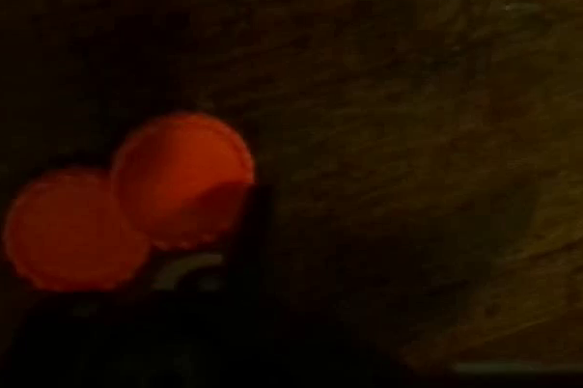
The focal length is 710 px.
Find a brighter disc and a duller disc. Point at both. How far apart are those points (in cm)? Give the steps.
Brighter disc: pixel (180, 178), depth: about 15.2 cm
Duller disc: pixel (73, 234), depth: about 15.5 cm
Gap across the image: about 2.7 cm
Depth gap = 15.5 - 15.2 = 0.3 cm
Distance = sqrt(gap across the image^2 + depth gap^2) = sqrt(2.7^2 + 0.3^2) = 2.7 cm
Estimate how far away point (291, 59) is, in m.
0.16
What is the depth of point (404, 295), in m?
0.20
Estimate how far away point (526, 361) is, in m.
0.22
